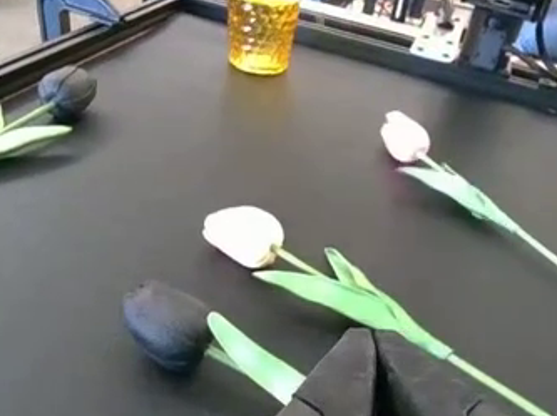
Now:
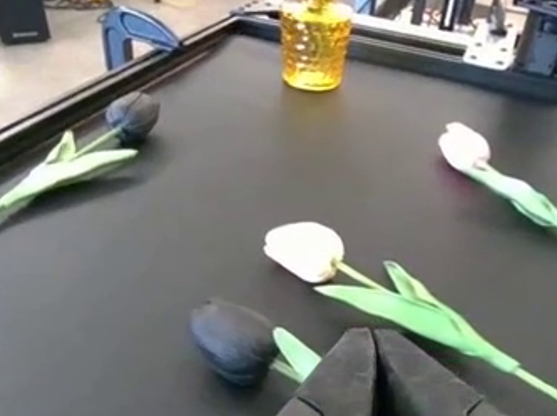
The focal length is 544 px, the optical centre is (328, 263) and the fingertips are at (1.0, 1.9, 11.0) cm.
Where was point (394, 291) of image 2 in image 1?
[333, 278]
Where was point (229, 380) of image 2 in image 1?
[164, 366]
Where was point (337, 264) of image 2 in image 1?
[276, 250]
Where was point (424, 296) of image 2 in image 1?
[362, 283]
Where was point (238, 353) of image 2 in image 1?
[172, 339]
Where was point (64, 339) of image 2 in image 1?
out of view
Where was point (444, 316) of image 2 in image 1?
[381, 303]
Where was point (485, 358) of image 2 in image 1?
[420, 344]
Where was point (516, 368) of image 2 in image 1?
[449, 354]
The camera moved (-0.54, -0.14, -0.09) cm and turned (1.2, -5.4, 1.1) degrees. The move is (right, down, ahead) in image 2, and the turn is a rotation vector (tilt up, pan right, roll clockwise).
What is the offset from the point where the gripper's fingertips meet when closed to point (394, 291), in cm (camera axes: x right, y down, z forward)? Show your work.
In image 1: (333, 278)
Lens distortion: small
Corrected for the turn = (333, 278) rotated by (-1.2, 5.4, -1.1) degrees = (385, 289)
Parallax in x = 385 - 394 = -9 px, too small to triangulate
Depth ≈ 32.8 cm
Right of the camera = (x - centre x) × depth / focal length = (394 - 328) × 32.8 / 544 = 4.0 cm
Down from the camera = (y - centre y) × depth / focal length = (291 - 263) × 32.8 / 544 = 1.7 cm
Offset = (right, down, depth) - fingertips = (4.0, 1.7, 32.8) - (1.0, 1.9, 11.0) = (3.0, -0.2, 21.8) cm
Between the fingers? no
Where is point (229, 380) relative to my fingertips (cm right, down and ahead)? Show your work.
In image 1: (164, 366)
Lens distortion: small
Corrected for the turn = (164, 366) rotated by (-1.2, 5.4, -1.1) degrees = (220, 378)
Parallax in x = 220 - 229 = -9 px, too small to triangulate
Depth ≈ 25.8 cm
Right of the camera = (x - centre x) × depth / focal length = (229 - 328) × 25.8 / 544 = -4.7 cm
Down from the camera = (y - centre y) × depth / focal length = (380 - 263) × 25.8 / 544 = 5.5 cm
Offset = (right, down, depth) - fingertips = (-4.7, 5.5, 25.8) - (1.0, 1.9, 11.0) = (-5.7, 3.6, 14.8) cm
Between the fingers? no
